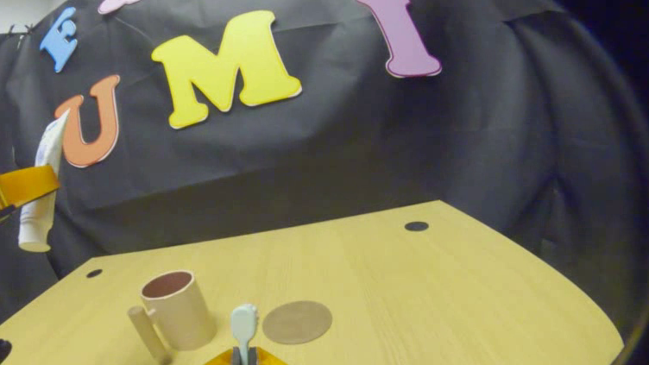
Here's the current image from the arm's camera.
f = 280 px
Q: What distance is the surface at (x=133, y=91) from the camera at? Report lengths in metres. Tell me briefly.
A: About 0.606 meters from the camera.
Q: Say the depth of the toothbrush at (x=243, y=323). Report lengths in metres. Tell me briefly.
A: 0.120 meters.
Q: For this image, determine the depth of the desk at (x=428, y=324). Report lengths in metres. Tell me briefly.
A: That's 0.292 meters.
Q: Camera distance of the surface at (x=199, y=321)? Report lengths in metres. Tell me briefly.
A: About 0.284 meters.
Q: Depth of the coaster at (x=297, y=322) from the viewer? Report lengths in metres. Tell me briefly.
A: I'd estimate 0.331 meters.
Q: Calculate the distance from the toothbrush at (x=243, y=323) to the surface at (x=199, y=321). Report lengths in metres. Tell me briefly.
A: Looks like 0.232 meters.
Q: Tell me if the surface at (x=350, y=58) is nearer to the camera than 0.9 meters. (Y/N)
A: Y.
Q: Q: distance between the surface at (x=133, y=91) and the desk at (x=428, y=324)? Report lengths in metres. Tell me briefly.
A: Straight line: 0.884 meters.
